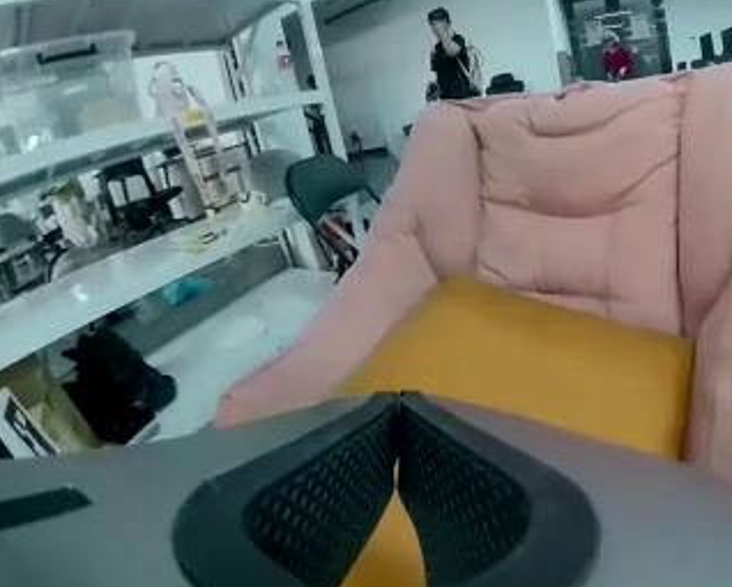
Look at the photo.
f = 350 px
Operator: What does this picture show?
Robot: A gripper is held in front of a soft armchair in a workshop-like room, with shelving to the left and people in the background.
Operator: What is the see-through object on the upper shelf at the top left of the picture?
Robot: It is a clear plastic storage bin.
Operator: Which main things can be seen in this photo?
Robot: Gripper, pink armchair, yellow cushion, white shelves, folding chair, black bag, plastic bin, people.
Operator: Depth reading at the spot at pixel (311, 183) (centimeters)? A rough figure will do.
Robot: The spot at pixel (311, 183) sits about 109 cm away.
